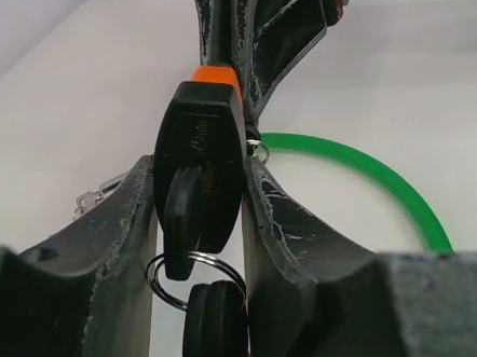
Q: distance left right from fingers to the black key at pixel <215, 343>?
A: 0.3 centimetres to the right
Q: i need the depth for the black key at pixel <215, 343>
A: 10.3 centimetres
